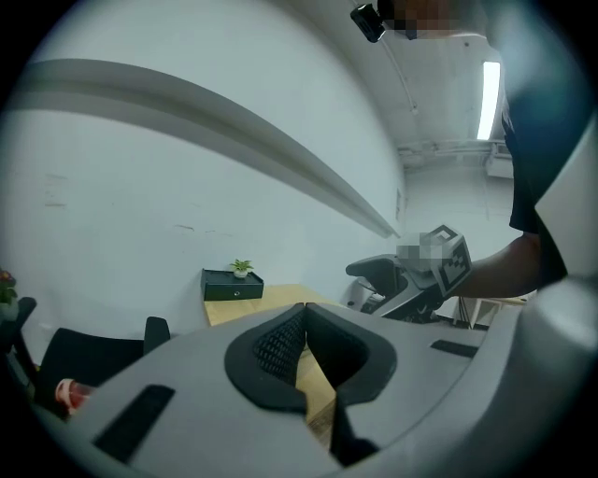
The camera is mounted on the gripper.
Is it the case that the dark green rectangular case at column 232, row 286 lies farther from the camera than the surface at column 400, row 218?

no

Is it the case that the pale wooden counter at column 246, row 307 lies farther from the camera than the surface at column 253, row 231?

no

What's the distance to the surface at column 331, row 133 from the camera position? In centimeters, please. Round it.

78 centimeters

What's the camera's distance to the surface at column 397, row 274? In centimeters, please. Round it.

21 centimeters

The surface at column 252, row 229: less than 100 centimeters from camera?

yes

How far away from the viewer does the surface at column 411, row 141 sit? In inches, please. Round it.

73 inches

